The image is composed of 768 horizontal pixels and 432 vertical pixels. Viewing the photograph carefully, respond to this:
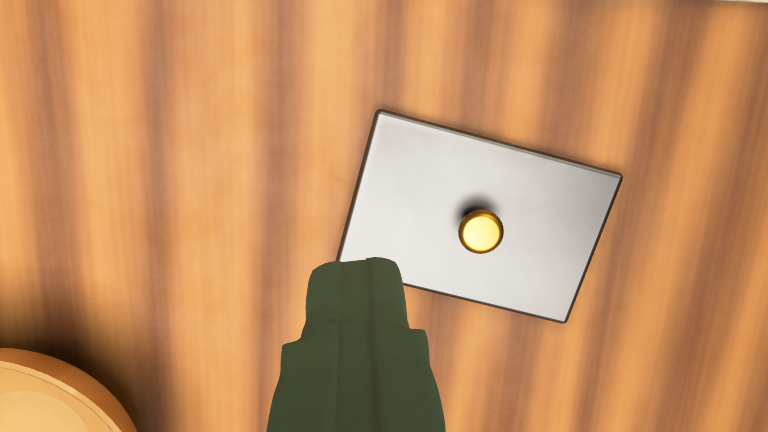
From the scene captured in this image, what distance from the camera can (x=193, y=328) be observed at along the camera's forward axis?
1.188 ft

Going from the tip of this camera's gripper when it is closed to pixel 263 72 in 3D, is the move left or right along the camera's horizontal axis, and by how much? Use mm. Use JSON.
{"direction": "left", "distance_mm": 51}

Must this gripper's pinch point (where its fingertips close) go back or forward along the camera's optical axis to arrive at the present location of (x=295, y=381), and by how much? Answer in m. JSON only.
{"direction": "back", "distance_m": 0.052}

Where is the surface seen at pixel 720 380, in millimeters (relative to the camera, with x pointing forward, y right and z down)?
(378, 188, 92)

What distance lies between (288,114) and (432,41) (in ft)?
0.253

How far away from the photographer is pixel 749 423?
1.272 feet

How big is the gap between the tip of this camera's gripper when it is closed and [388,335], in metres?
0.042

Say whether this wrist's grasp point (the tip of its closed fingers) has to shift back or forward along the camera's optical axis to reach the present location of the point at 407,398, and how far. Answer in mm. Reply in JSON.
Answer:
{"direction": "back", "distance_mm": 60}

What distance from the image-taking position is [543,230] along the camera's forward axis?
342mm

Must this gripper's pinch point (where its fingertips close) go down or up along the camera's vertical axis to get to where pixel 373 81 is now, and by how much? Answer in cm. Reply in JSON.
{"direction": "up", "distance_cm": 8.3}

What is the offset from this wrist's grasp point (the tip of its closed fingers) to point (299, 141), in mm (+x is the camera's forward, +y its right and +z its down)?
(164, -35, -55)

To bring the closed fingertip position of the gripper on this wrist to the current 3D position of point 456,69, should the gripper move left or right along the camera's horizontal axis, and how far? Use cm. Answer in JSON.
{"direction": "right", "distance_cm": 4.1}

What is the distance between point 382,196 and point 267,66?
8.3cm

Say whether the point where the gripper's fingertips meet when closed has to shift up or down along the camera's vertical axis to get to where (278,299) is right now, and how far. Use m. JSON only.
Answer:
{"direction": "down", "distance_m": 0.026}

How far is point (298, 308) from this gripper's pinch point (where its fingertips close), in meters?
0.198

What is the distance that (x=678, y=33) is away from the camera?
31.9 cm

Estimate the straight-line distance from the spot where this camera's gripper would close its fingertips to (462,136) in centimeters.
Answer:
17.5

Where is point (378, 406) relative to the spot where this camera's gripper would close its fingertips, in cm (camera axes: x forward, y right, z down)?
(-6.1, 0.6, 1.1)

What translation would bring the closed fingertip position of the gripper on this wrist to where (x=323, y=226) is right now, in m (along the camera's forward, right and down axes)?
(0.178, -0.024, -0.013)

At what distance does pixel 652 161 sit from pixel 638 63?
0.050 metres
